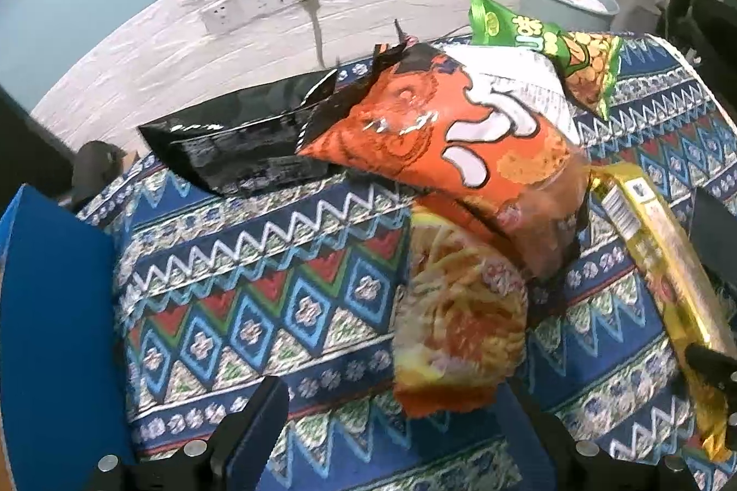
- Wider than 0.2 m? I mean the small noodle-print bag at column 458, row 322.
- No.
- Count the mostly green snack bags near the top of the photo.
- There is one mostly green snack bag.
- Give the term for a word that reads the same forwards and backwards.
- A palindrome
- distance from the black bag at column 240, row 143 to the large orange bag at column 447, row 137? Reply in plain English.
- The vector from the black bag at column 240, row 143 to the large orange bag at column 447, row 137 has a length of 0.104 m.
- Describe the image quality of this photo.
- Somewhat grainy and soft, but clear enough
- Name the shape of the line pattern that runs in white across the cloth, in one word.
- Zigzag
